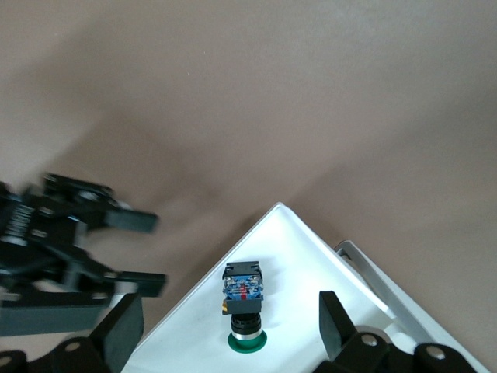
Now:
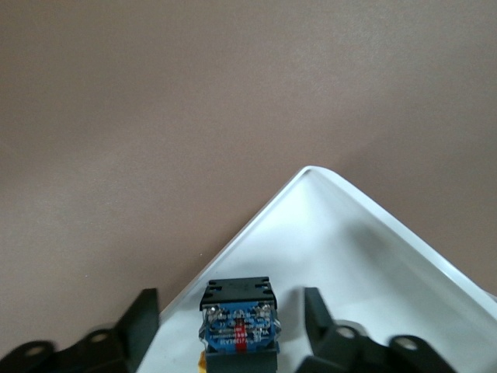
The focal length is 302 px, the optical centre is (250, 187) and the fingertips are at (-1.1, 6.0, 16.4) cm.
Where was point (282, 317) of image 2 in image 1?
[265, 282]
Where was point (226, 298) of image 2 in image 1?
[235, 273]
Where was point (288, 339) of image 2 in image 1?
[269, 294]
